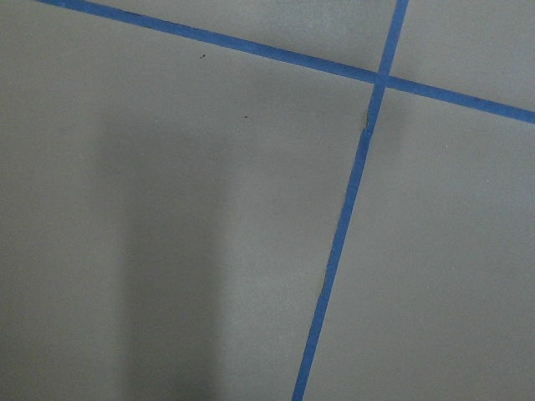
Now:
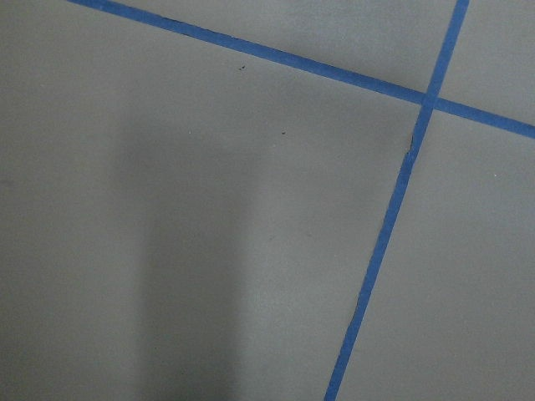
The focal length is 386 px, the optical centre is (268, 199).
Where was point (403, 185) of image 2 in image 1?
[362, 161]
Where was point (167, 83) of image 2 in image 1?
[132, 74]
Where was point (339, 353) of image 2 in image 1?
[312, 324]
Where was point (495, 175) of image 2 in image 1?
[446, 146]
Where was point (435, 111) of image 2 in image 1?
[387, 89]
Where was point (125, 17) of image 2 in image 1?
[87, 13]
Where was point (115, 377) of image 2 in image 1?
[99, 361]
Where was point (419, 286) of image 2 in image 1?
[382, 254]
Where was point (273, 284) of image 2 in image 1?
[246, 262]
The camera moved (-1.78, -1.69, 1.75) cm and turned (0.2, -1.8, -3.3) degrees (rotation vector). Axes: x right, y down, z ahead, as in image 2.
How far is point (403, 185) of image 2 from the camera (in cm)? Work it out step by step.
Match in image 1: (362, 161)
Lens distortion: small
With the camera's turn undone = (362, 161) rotated by (-0.2, 1.8, 3.3) degrees = (377, 168)
Parallax in x = 377 − 403 = -26 px
Pixels from centre = 377 − 268 = 109 px
Depth = (focal length × move right − pixels from centre × move ahead) / parallax = (386 × (-1.78) − 109 × 1.75) / (-26) = (-687.08 − 190.75) / (-26) = -877.83 / (-26) = 33.8 cm
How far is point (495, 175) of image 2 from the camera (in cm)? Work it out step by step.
Match in image 1: (446, 146)
Lens distortion: small
With the camera's turn undone = (446, 146) rotated by (-0.2, 1.8, 3.3) degrees = (464, 157)
Parallax in x = 464 − 495 = -31 px
Pixels from centre = 464 − 268 = 196 px
Depth = (focal length × move right − pixels from centre × move ahead) / parallax = (386 × (-1.78) − 196 × 1.75) / (-31) = (-687.08 − 343) / (-31) = -1030.08 / (-31) = 33.2 cm
